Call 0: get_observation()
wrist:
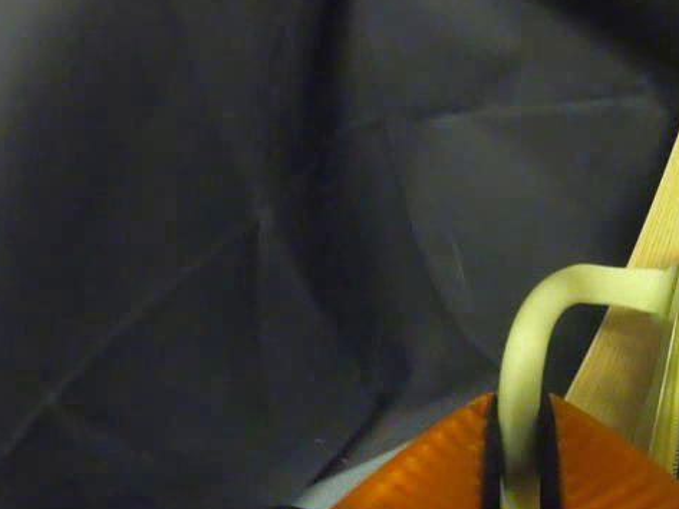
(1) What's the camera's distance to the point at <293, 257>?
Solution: 65.8 centimetres
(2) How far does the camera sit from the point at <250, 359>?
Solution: 68.1 centimetres
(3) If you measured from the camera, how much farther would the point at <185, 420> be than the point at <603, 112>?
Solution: 13.4 centimetres
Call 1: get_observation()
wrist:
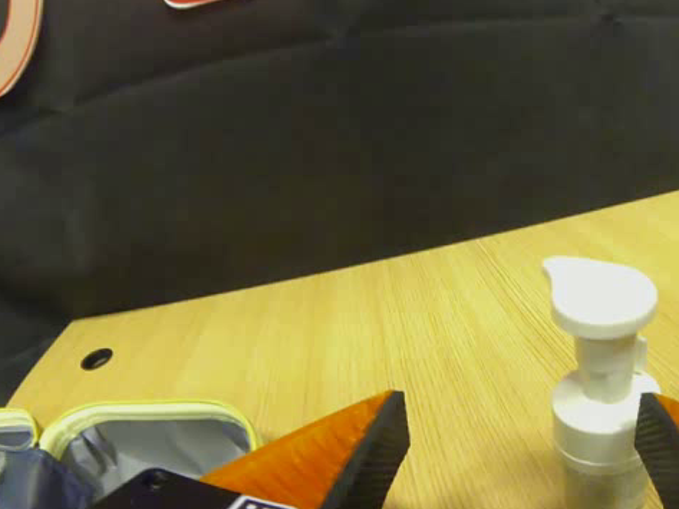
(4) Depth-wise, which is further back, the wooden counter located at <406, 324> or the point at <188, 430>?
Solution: The wooden counter located at <406, 324>
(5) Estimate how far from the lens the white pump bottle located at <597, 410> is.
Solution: 14.1 centimetres
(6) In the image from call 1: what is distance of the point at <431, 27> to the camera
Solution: 47.0 centimetres
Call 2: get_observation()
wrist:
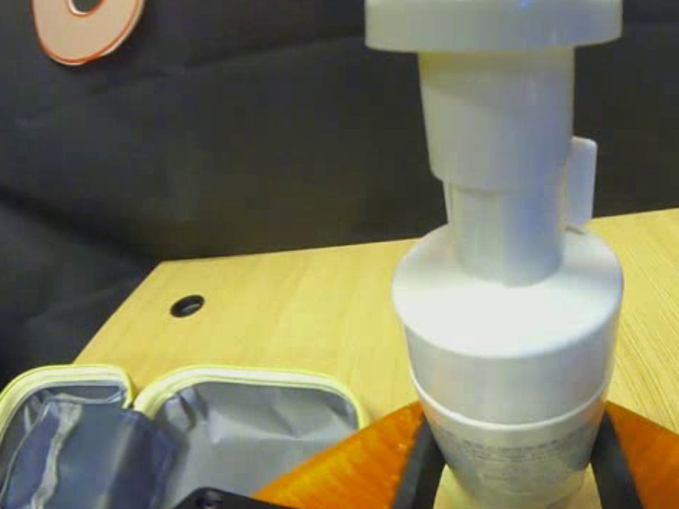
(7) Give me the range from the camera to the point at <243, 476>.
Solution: 37.3 centimetres
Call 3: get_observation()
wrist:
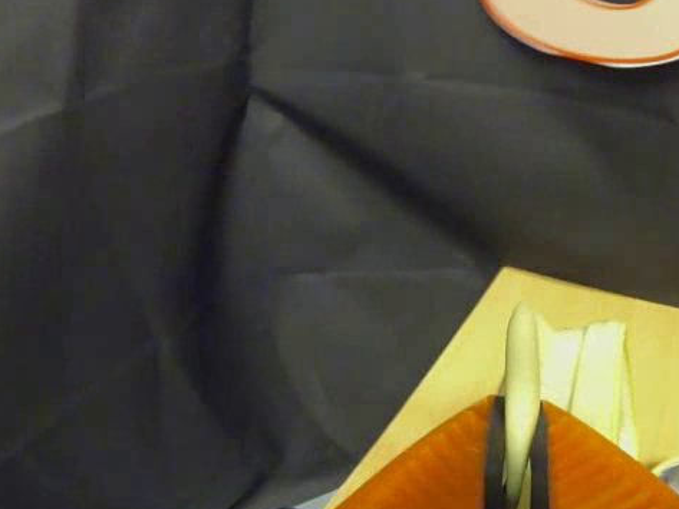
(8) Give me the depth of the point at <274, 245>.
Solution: 83.5 centimetres
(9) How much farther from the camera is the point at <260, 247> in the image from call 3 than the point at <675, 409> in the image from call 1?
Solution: 72.9 centimetres
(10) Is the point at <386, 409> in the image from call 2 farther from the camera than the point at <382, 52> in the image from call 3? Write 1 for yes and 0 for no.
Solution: 0
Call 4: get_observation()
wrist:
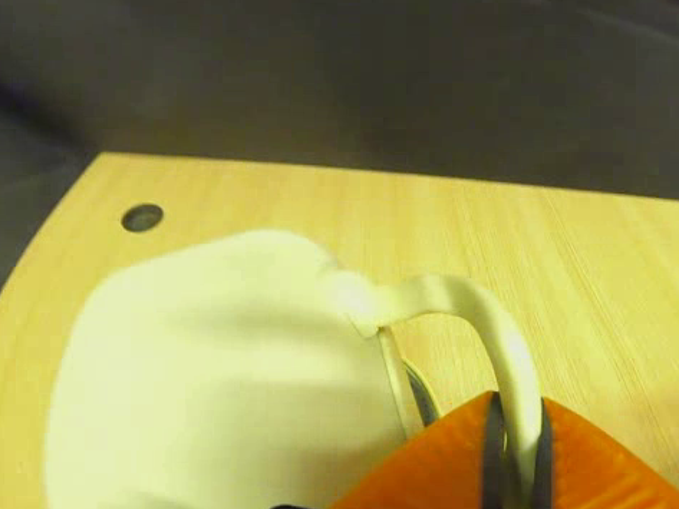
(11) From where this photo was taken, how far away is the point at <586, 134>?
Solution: 56.0 centimetres
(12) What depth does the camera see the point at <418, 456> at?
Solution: 11.3 centimetres
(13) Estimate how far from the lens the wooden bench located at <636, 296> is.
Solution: 49.3 centimetres
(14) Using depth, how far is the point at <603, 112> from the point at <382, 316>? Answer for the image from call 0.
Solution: 53.2 centimetres
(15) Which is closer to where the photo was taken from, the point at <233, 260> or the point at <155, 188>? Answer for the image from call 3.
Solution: The point at <155, 188>
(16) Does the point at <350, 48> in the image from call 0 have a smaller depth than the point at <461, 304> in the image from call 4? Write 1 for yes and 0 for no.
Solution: 0
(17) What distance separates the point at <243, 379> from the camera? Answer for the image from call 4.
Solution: 20.4 centimetres
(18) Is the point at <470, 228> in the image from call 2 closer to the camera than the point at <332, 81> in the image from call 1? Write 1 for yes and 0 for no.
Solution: 1
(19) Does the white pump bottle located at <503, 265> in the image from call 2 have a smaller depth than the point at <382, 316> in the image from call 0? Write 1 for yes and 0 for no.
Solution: 1
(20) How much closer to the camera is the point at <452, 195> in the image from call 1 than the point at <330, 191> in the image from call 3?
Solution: 18.3 centimetres
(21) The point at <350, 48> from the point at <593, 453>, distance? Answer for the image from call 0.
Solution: 59.4 centimetres
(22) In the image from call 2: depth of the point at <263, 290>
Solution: 68.3 centimetres
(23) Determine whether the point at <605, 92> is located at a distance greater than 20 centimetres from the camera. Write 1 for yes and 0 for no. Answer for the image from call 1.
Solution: 1
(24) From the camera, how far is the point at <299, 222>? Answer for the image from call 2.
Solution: 68.6 centimetres
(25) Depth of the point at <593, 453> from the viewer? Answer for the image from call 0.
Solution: 9.7 centimetres
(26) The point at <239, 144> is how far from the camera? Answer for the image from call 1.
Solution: 54.6 centimetres
